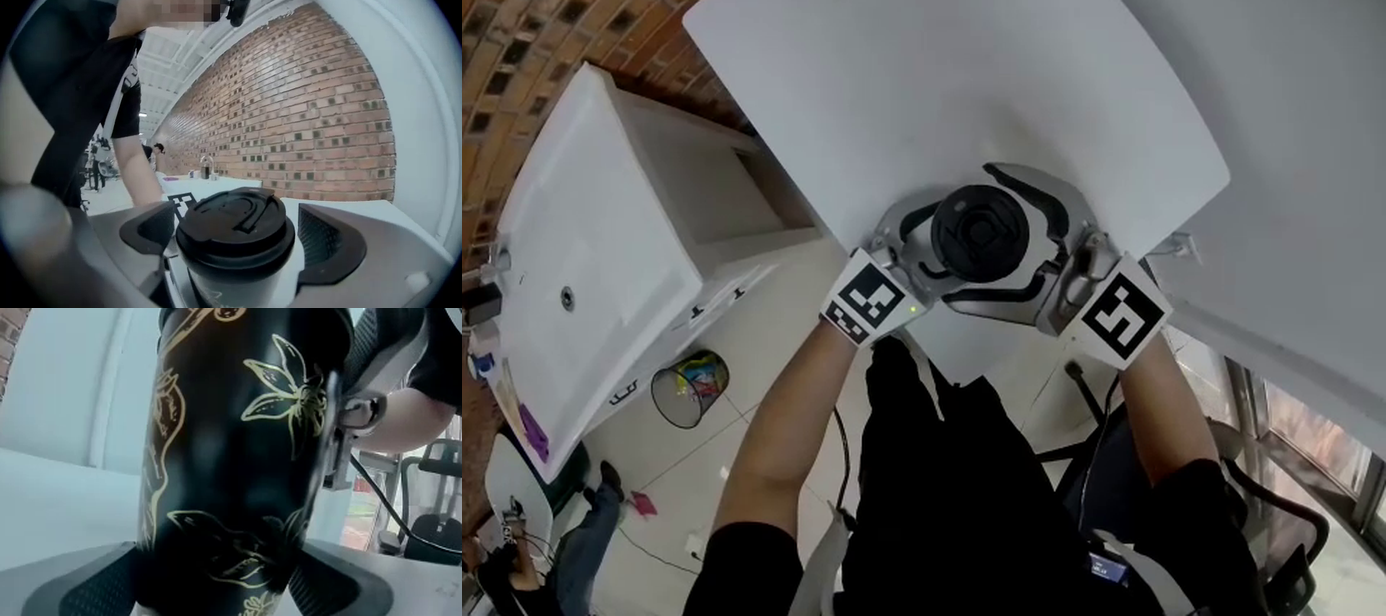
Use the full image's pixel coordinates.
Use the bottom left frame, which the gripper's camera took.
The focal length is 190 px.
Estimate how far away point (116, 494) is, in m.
0.357
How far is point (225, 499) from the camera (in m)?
0.070
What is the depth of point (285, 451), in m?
0.070
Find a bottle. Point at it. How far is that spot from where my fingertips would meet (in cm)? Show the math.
Where the fingertips would meet: at (224, 538), depth ≈ 11.0 cm
Bottle: at (233, 446), depth ≈ 6.8 cm
Ahead = object depth - fingertip depth = 6.8 - 11.0 = -4.2 cm
Right of the fingertips ≈ 0.0 cm
Down from the fingertips ≈ -5.5 cm
Distance = sqrt(ahead^2 + right^2 + down^2) = sqrt((-4.2)^2 + 0.0^2 + (-5.5)^2) = 6.9 cm
